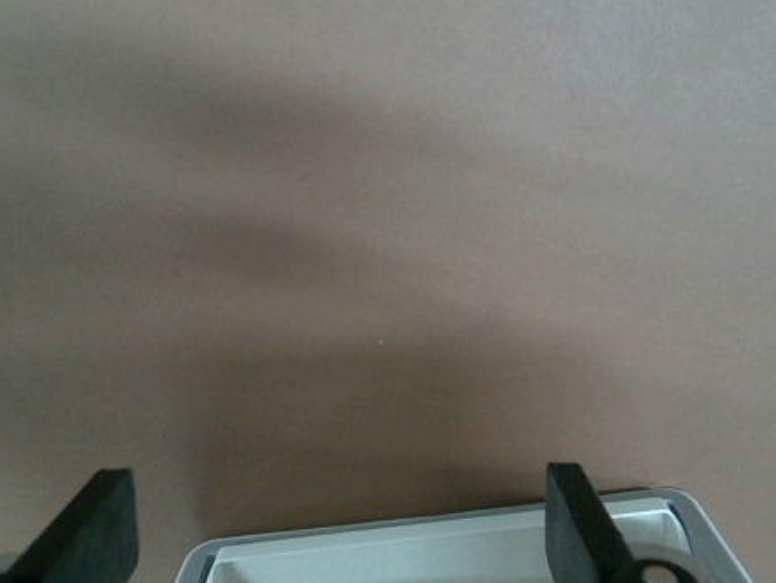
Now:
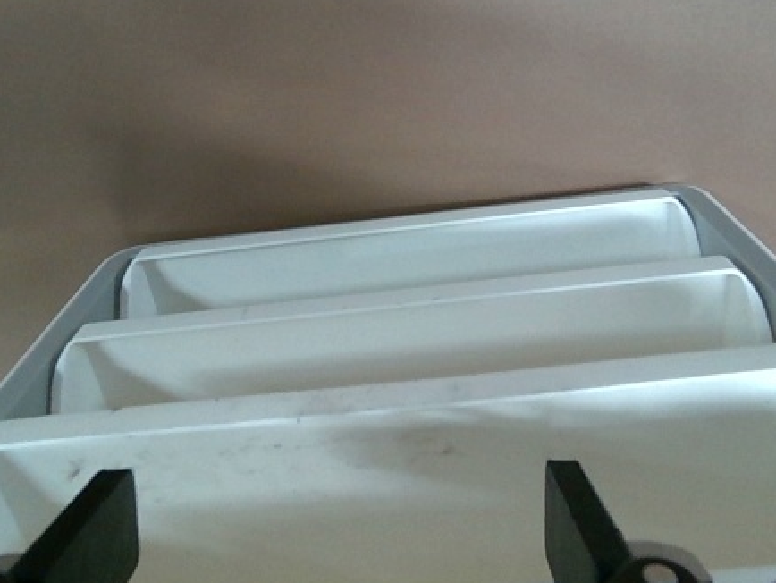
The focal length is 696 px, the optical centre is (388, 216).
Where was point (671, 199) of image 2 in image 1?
[666, 510]
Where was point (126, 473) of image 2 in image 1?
on the gripper
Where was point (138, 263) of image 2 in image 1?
[218, 566]
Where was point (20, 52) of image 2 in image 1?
[131, 389]
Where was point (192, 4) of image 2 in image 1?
[276, 355]
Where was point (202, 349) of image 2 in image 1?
out of view
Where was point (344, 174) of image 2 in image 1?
[393, 481]
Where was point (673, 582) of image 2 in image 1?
on the gripper
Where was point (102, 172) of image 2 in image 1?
[189, 480]
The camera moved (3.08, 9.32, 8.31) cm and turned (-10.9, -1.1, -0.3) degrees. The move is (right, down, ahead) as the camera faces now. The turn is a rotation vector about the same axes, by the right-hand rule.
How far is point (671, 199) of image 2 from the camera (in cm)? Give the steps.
In image 1: (666, 510)
Lens distortion: small
With the camera's turn undone = (666, 510) rotated by (10.9, 1.1, 0.3) degrees = (664, 367)
Shift in y = 367 - 199 = 168 px
Pixels from centre = 367 - 216 = 151 px
Depth = (focal length * move down - pixels from centre * move ahead) / shift = (696 * 9.32 - 151 * 8.31) / 168 = (6486.72 - 1254.81) / 168 = 5231.91 / 168 = 31.1 cm
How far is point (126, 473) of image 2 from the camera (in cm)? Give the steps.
In image 1: it moves with the camera, so can't triangulate
Estimated depth ~ 14.7 cm
